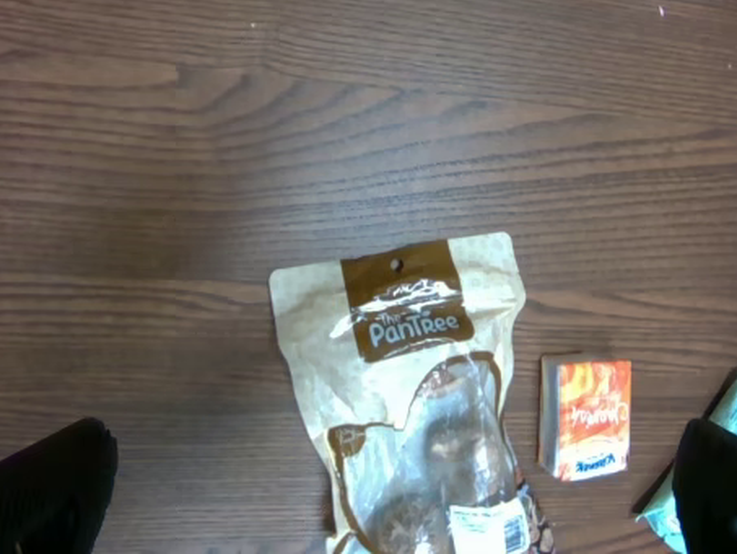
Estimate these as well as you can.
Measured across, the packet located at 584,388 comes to 5.5 cm.
